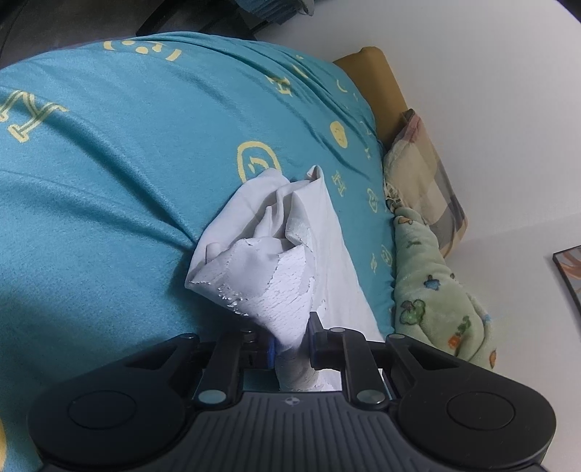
> Does the spot at pixel (x=360, y=194) sit beyond the 98cm mark from the camera? Answer in JSON.
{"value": false}
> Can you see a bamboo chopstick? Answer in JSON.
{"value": false}
> Depth to the spot at pixel (x=434, y=117), please. Measure in cm. Answer in JSON.
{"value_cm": 100.0}
> At which pixel can you see a teal bed sheet, and how far away, in cm? Answer in JSON.
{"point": [109, 181], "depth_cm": 12.2}
